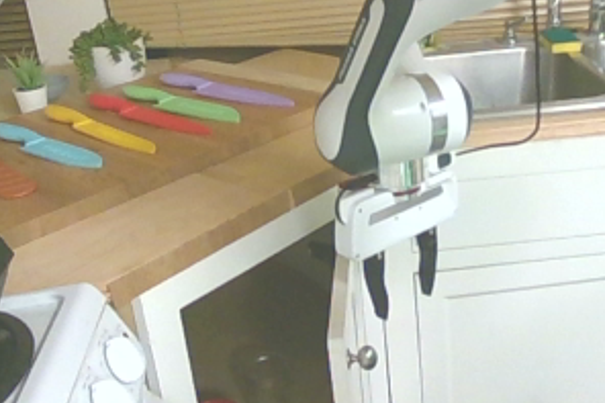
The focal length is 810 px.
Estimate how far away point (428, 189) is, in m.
1.06
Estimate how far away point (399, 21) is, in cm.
76.1
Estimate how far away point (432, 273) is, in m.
1.10
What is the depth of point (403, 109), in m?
0.88
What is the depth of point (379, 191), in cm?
100.0
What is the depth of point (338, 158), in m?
0.87
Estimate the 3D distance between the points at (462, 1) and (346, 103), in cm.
17.0
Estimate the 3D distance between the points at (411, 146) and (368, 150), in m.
0.05
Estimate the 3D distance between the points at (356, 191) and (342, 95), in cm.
17.8
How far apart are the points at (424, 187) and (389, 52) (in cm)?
30.9
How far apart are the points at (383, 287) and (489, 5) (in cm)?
42.5
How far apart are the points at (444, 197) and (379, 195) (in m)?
0.12
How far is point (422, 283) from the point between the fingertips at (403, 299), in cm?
4.1
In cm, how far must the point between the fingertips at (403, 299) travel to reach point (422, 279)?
4.3
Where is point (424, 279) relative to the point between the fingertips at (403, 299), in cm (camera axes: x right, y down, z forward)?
2.9, -2.4, 2.1
